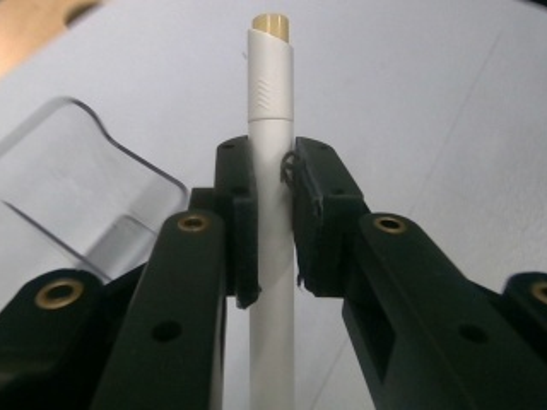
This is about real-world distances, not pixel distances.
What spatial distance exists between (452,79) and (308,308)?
0.23 m

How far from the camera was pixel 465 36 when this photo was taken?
34.0 cm

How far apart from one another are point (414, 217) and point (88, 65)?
0.865 feet

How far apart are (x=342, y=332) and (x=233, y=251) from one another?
0.15m

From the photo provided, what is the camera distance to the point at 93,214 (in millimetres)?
222

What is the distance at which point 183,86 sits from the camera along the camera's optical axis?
0.28m

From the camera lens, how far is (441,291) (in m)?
0.06

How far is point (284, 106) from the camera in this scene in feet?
0.34

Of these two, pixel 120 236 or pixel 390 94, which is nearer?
pixel 120 236

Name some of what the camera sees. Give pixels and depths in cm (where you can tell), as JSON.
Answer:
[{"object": "white pen", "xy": [270, 103], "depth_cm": 10.1}, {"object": "clear plastic holder", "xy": [53, 197]}]

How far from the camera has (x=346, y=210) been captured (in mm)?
84

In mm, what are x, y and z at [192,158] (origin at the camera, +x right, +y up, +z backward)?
(-56, 32, -250)

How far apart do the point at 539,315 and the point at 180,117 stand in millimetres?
244

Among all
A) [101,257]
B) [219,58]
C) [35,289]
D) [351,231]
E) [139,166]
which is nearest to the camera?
[35,289]

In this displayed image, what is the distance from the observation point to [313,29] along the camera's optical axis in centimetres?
32.2

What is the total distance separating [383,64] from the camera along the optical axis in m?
0.31

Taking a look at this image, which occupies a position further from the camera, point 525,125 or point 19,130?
point 525,125

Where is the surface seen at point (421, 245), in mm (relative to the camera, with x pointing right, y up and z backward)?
(29, -8, -75)
